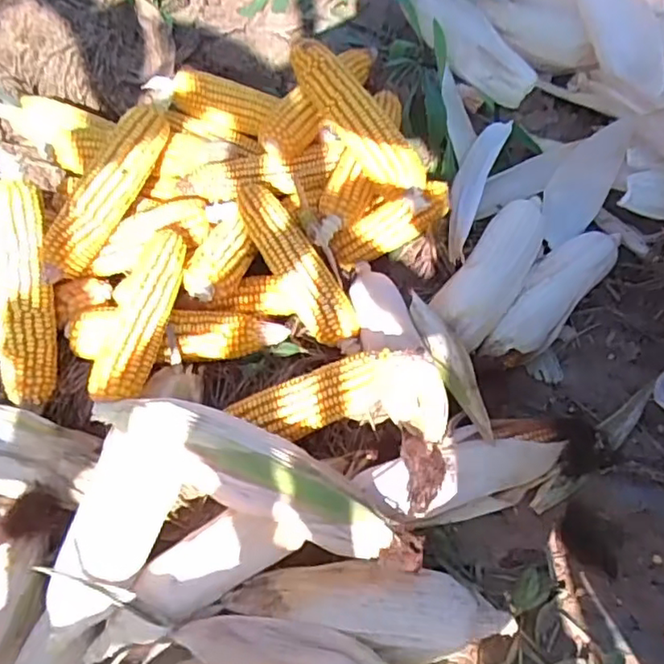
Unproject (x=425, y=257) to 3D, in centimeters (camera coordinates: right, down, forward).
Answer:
(9.9, -7.9, 64.3)

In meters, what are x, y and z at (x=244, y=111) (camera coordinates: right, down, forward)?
(-0.093, -0.237, 0.660)

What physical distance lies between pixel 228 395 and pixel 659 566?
0.415 metres

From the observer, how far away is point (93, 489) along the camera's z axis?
1.727 ft

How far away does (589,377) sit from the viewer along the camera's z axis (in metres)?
0.605

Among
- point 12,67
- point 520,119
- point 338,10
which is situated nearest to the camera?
point 520,119

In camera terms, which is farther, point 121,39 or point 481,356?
point 121,39

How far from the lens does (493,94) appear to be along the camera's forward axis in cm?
63.1

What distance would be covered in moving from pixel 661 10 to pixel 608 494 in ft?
1.662

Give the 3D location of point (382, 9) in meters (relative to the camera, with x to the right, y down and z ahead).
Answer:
(0.059, -0.373, 0.691)

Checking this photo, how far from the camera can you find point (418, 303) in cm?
58.2

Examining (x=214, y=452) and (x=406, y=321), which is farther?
(x=406, y=321)

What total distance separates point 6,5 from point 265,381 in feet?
2.030

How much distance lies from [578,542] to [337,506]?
226 millimetres

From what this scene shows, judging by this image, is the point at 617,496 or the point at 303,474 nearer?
the point at 303,474

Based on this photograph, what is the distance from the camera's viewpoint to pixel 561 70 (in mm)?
653

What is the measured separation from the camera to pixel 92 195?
0.575m

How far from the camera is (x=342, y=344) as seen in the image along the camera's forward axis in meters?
0.585

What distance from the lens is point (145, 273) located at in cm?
54.4

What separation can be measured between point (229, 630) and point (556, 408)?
343mm

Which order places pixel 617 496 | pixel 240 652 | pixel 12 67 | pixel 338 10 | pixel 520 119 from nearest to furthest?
1. pixel 240 652
2. pixel 617 496
3. pixel 520 119
4. pixel 338 10
5. pixel 12 67

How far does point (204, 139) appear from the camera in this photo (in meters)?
0.670

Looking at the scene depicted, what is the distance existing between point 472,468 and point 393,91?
0.389 m
